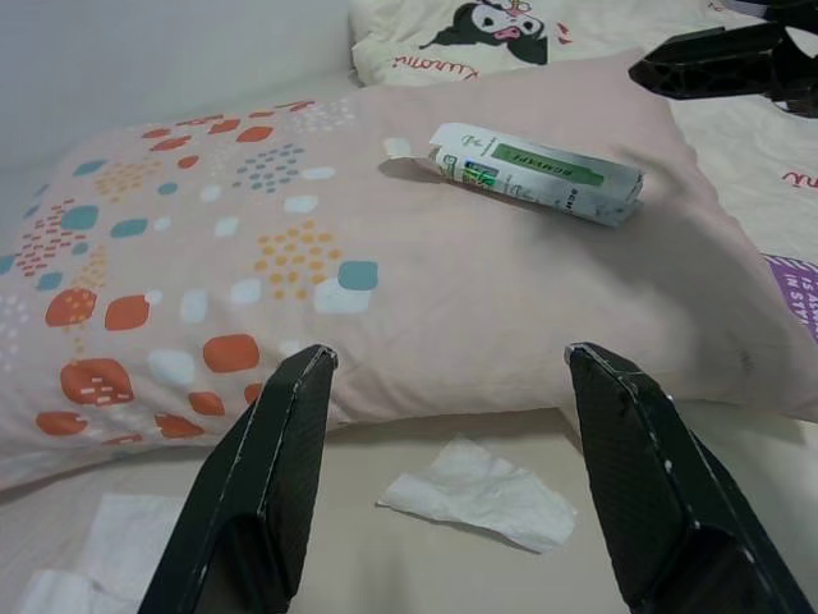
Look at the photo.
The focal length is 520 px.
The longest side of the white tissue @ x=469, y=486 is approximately 4.2 inches.
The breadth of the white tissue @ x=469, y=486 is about 2.0 inches.
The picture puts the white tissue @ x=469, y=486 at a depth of 14.2 inches.
